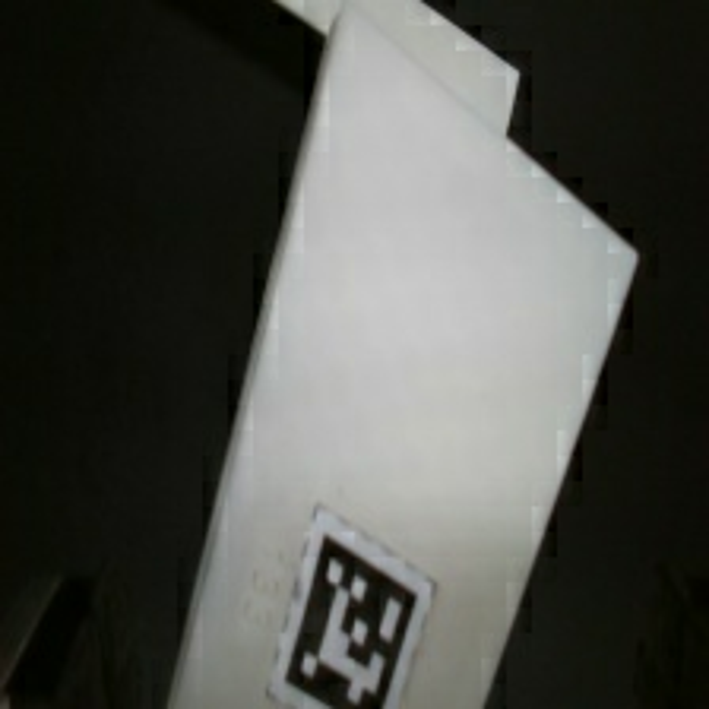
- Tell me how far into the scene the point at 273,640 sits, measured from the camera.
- Roughly 3.6 inches from the viewpoint.
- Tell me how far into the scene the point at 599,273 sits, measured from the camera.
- Roughly 3.3 inches from the viewpoint.
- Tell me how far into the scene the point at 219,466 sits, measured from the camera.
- Roughly 10.5 inches from the viewpoint.
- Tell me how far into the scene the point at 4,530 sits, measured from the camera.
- Roughly 10.4 inches from the viewpoint.
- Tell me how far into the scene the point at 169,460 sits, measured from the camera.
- Roughly 10.5 inches from the viewpoint.
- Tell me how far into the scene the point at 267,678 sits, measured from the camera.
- Roughly 3.7 inches from the viewpoint.
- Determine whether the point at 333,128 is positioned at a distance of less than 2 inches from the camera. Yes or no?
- no
